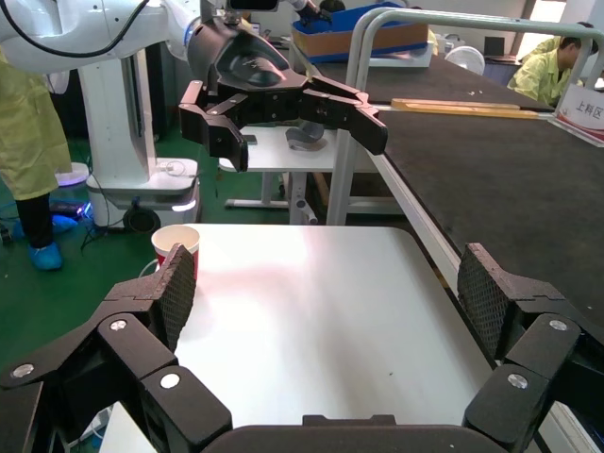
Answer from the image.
Input: what depth is point column 292, row 339 at
(Unit: centimetres) Answer in a sentence.
Output: Its depth is about 70.2 cm.
Input: Tell me how far into the scene point column 560, row 154 sits, measured from the camera. (Unit: centimetres) Answer in a sentence.
Output: I'd estimate 90.5 cm.
Input: Compute the depth of point column 393, row 356 in camera coordinates. (Unit: centimetres) Answer in a sentence.
Output: It's about 68.6 cm away.
Input: Based on this photo, what's the distance between point column 208, row 30 and point column 393, row 356 (centimetres)? Tell me briefly.
Output: Roughly 55.5 cm.
Input: delta depth point column 71, row 239 vs point column 306, row 45 (centimetres)? Tell me briefly.
Output: 46.1 cm behind.
Input: Let me know the depth of point column 158, row 192. (Unit: centimetres) Answer in a sentence.
Output: That's 221.7 cm.
Input: What distance is point column 208, row 30 from the camera at (centimetres)? Tell me briefly.
Output: Roughly 39.7 cm.
Input: What's the length of the vector from point column 71, row 239 to point column 158, row 192 (centimetres)? Tell me briefly.
Output: Looks like 52.0 cm.
